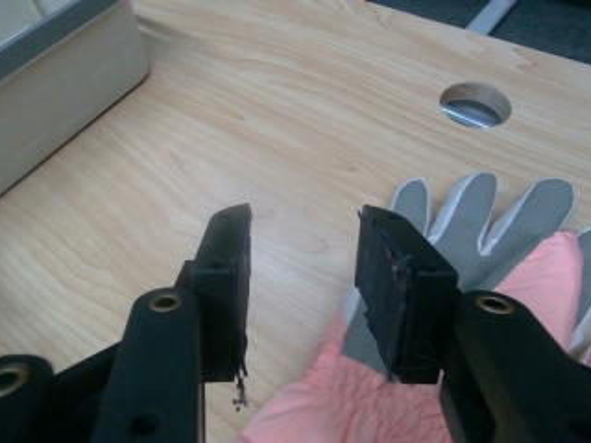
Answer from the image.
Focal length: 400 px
the glove at (484, 229) depth from viewpoint: 222 mm
the surface at (453, 383) depth from viewpoint: 72 mm
the surface at (144, 191) depth from viewpoint: 278 mm
the surface at (265, 135) depth from viewpoint: 302 mm
